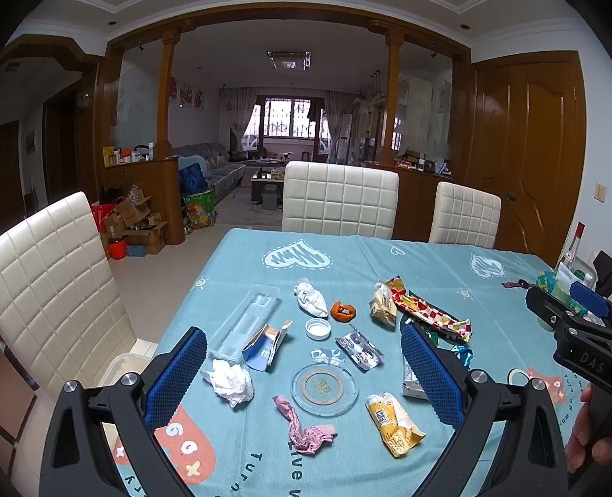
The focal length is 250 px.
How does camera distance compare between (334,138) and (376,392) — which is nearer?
(376,392)

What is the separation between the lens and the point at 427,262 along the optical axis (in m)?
0.63

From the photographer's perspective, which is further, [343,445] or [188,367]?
[343,445]

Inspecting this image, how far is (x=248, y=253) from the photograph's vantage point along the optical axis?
602 mm

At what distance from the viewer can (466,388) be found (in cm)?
5.9

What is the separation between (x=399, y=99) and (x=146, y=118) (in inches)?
113.08

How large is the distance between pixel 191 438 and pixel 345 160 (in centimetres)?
578.3

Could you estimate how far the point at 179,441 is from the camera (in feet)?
0.60

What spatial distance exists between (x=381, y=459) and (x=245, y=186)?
4756mm

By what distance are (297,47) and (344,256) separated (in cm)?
380.1

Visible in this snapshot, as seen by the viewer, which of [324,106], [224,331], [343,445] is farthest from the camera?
[324,106]

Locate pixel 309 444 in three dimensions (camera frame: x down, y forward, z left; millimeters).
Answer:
(209, 200, -4)

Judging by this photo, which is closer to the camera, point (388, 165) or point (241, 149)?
point (388, 165)

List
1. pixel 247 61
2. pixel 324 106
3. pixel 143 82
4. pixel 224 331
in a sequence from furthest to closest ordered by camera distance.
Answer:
pixel 324 106 → pixel 247 61 → pixel 143 82 → pixel 224 331

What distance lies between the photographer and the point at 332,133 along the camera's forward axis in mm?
5347

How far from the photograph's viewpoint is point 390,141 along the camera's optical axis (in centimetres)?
197.4

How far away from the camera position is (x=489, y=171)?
153.2cm

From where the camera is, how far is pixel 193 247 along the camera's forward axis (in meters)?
2.24

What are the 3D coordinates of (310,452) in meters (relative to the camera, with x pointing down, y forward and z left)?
(0.213, 0.190, -0.005)

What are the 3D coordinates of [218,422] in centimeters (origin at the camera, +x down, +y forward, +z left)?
(20.4, 22.1, 10.3)

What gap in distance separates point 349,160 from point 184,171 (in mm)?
3848

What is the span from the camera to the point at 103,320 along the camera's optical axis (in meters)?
0.48

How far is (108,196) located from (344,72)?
4367 millimetres
